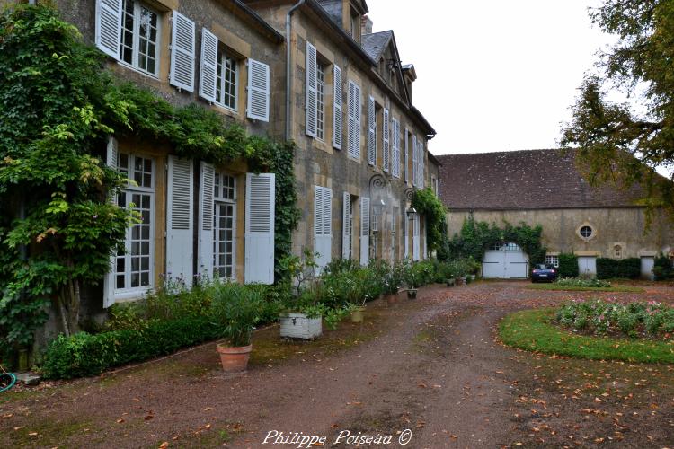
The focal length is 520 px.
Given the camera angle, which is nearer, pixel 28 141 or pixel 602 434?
pixel 602 434

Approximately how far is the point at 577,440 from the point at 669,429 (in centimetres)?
93

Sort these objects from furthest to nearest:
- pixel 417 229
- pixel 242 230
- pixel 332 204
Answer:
1. pixel 417 229
2. pixel 332 204
3. pixel 242 230

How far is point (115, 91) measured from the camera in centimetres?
659

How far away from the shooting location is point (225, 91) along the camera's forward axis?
988 centimetres

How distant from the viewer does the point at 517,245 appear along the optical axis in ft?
105

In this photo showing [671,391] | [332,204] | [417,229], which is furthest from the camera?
[417,229]

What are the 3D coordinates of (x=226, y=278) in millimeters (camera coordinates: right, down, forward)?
(-2049, 1004, 9602)

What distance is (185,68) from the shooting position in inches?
333

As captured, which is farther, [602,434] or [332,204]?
[332,204]

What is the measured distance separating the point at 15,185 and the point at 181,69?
3.40m

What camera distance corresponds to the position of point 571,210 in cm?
3095

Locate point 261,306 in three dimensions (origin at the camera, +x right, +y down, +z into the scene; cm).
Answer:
(-94, 103, 654)

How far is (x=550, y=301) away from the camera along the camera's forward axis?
1475 centimetres

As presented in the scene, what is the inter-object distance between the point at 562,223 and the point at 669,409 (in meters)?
28.1

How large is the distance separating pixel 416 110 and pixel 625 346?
48.7 feet

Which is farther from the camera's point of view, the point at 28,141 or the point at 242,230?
the point at 242,230

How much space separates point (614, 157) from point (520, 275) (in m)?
17.9

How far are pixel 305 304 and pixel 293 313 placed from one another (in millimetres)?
323

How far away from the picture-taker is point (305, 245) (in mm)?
11664

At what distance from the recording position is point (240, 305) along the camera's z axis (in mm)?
6105

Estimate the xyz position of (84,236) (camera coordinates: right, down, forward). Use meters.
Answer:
(-2.90, 0.14, 5.96)

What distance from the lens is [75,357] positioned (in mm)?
5762
